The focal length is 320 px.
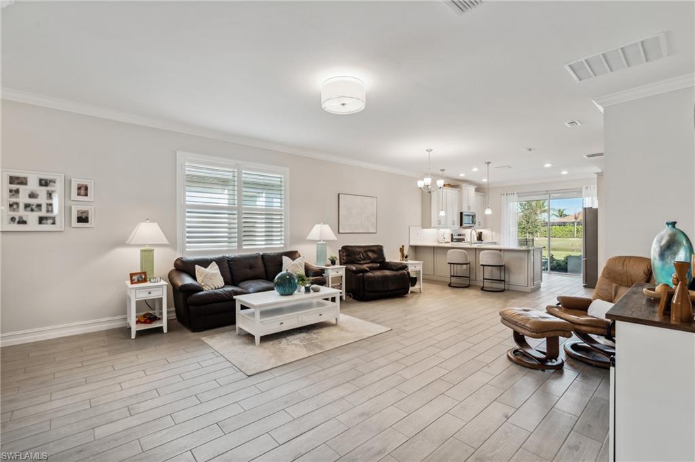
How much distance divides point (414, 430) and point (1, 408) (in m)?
2.90

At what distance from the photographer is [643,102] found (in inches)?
137

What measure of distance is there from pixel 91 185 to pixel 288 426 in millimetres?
3878

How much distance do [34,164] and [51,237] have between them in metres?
0.86

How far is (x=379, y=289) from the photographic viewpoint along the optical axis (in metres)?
5.86

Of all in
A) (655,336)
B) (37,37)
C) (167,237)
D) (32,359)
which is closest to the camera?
(655,336)

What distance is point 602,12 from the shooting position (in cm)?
225

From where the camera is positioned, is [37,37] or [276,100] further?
[276,100]

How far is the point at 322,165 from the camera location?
6508 mm

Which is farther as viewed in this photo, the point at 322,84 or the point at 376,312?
the point at 376,312

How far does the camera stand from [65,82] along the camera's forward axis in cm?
334

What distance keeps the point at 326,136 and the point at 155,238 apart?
114 inches

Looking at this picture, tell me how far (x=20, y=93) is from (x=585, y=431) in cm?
606

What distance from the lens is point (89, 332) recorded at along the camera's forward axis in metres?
3.98

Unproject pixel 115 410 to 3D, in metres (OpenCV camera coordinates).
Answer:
(-1.65, 1.28, 2.28)

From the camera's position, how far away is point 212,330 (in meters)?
4.07

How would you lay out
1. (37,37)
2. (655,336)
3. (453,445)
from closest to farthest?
(655,336), (453,445), (37,37)

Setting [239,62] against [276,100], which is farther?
[276,100]

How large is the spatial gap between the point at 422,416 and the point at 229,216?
424 centimetres

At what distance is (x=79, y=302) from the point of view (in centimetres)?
396

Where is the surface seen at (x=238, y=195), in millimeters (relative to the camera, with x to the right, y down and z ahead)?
(-1824, -591, 5363)

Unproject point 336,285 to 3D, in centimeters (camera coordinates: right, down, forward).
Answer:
(-21, 102, 592)

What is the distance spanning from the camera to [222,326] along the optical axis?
14.0ft
